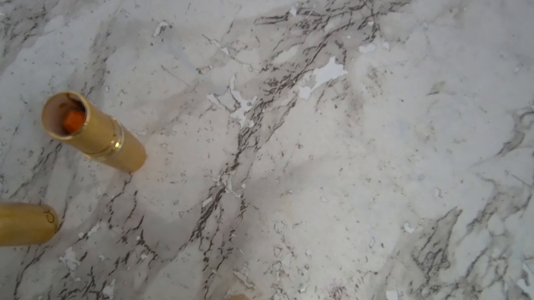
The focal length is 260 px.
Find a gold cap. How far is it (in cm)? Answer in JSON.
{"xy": [9, 224], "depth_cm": 10.9}
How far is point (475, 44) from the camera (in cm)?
16.3
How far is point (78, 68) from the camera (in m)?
0.152
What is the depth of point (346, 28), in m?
0.162
